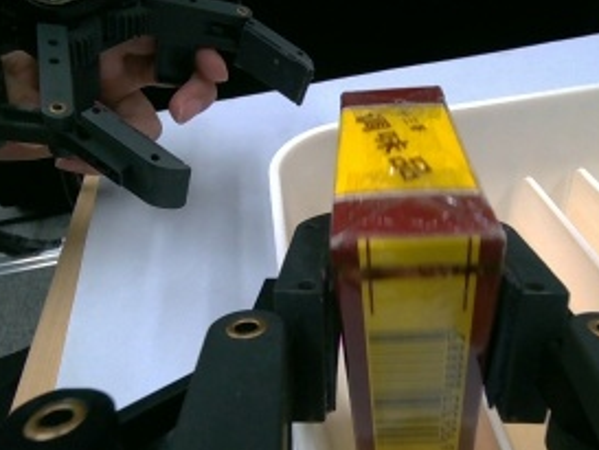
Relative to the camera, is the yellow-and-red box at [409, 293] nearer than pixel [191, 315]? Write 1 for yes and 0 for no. 1
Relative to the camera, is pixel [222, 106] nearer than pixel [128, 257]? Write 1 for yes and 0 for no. 0
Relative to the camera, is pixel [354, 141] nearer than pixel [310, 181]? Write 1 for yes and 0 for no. 1
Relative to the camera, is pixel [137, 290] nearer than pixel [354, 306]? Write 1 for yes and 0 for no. 0
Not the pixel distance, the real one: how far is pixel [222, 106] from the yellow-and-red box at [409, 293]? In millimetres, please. Roughly 357mm
